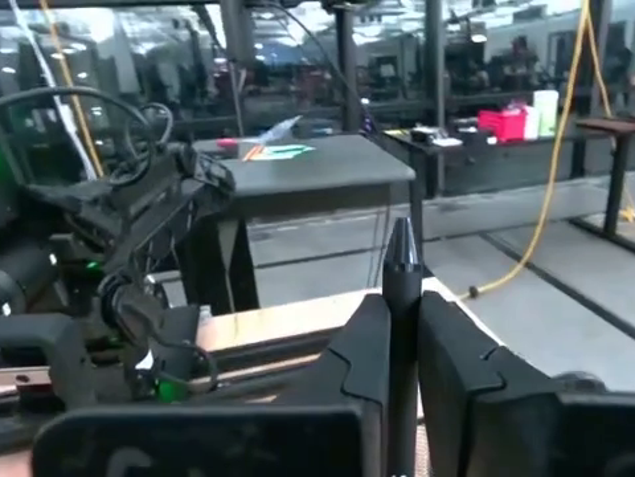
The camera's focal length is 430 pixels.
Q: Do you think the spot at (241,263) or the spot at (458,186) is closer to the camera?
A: spot at (241,263)
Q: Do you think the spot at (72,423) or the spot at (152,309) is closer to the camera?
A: spot at (72,423)
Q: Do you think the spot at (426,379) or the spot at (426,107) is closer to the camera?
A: spot at (426,379)
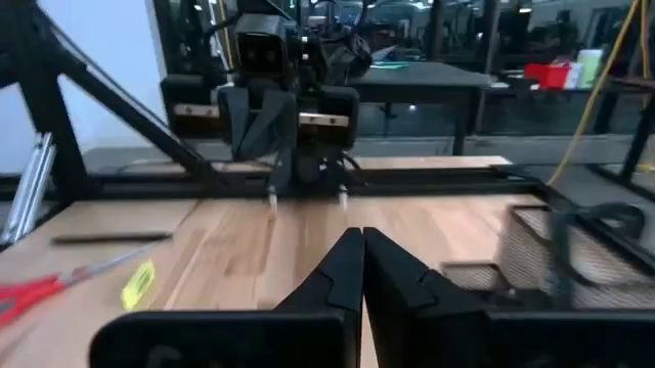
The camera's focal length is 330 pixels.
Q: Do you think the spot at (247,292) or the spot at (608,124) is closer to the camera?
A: spot at (247,292)
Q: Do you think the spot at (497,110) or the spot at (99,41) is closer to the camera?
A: spot at (99,41)
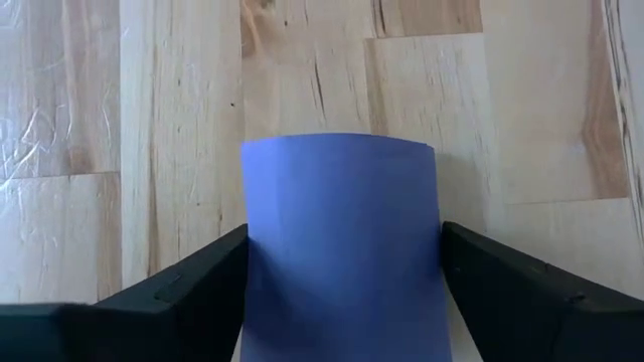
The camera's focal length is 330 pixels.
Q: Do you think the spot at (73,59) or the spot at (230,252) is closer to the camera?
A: spot at (230,252)
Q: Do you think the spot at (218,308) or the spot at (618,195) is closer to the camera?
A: spot at (218,308)
